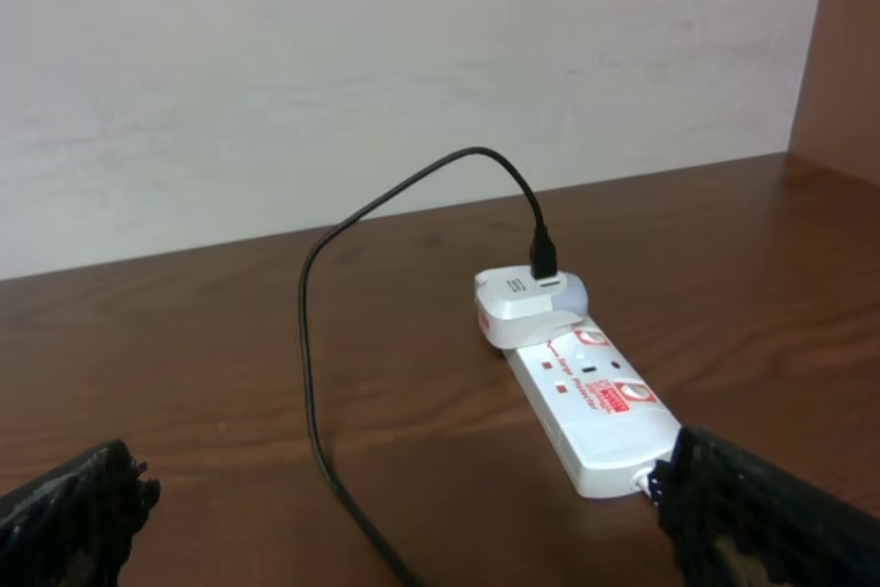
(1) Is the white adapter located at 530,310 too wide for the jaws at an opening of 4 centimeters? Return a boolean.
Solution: true
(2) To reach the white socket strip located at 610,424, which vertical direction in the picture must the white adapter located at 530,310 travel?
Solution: down
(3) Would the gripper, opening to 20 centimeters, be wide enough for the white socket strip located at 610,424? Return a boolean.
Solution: true
